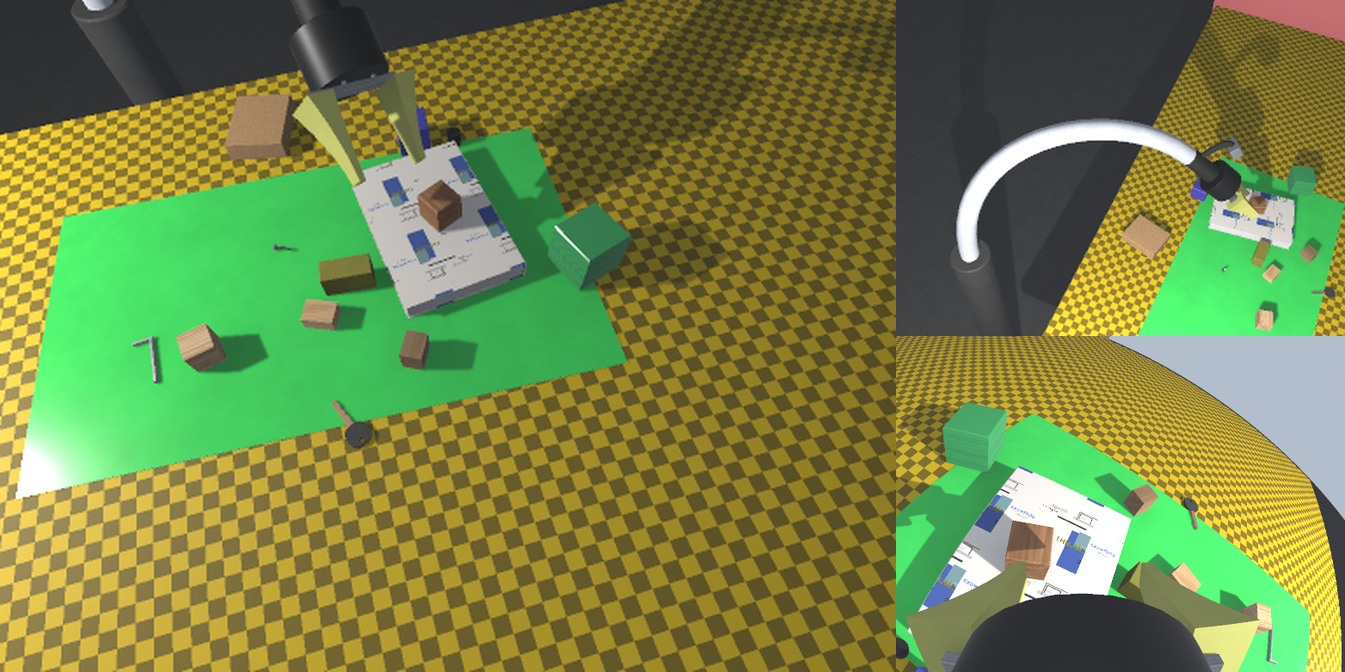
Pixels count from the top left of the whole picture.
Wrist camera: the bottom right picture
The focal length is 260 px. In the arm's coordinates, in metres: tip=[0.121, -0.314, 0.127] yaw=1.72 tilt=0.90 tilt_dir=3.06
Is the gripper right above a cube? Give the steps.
Cube: at (1030, 548)
Where the gripper would land, going straight down: (1061, 602)
Error right in the image ≈ -0.031 m
Error up in the image ≈ 0.028 m
Image right, in the arm's axes = (cos(yaw), sin(yaw)) = (cos(1.72), sin(1.72)) = (-0.149, 0.989)
Image up, in the arm's axes = (-sin(yaw), cos(yaw)) = (-0.989, -0.149)
Move = error right × image right + error up × image up = -0.031 × (-0.149, 0.989) + 0.028 × (-0.989, -0.149) = (-0.023, -0.035) m
New position = tip + move = (0.121, -0.314) + (-0.023, -0.035) = (0.098, -0.349) m
Length of the move = √((-0.023)² + (-0.035)²) = 0.042 m
Lined up (within 0.02 m)? 0.042 ≥ 0.02, so no
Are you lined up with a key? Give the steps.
Key: at (1192, 509)
Where the gripper would land, going straight down: (1061, 602)
Error right in the image ≈ 0.186 m
Error up in the image ≈ 0.152 m
Image right, in the arm's axes = (cos(yaw), sin(yaw)) = (cos(1.72), sin(1.72)) = (-0.149, 0.989)
Image up, in the arm's axes = (-sin(yaw), cos(yaw)) = (-0.989, -0.149)
Move = error right × image right + error up × image up = 0.186 × (-0.149, 0.989) + 0.152 × (-0.989, -0.149) = (-0.178, 0.161) m
New position = tip + move = (0.121, -0.314) + (-0.178, 0.161) = (-0.057, -0.153) m
Length of the move = √((-0.178)² + 0.161²) = 0.240 m
Lined up (within 0.02 m)? 0.240 ≥ 0.02, so no
